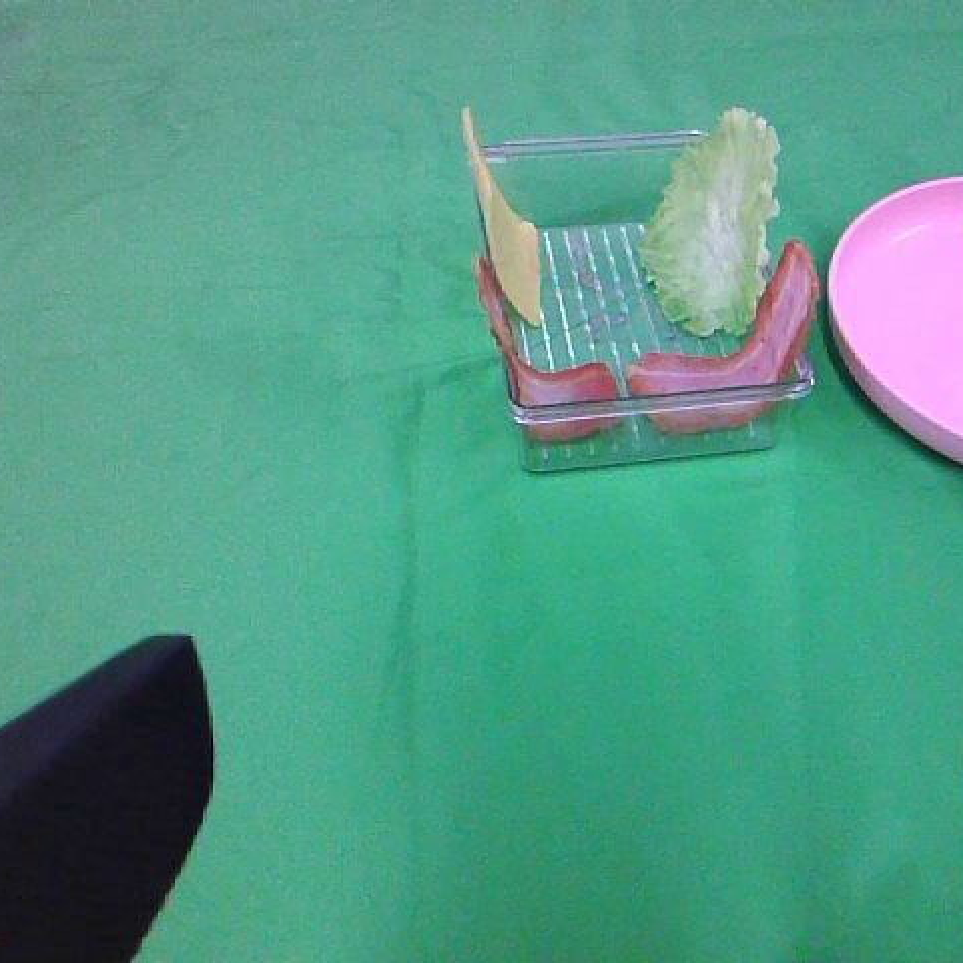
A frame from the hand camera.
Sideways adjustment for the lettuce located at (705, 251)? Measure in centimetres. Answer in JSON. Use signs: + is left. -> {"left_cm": -6.0}
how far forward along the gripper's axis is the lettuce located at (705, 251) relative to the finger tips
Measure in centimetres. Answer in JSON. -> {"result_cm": 39.2}
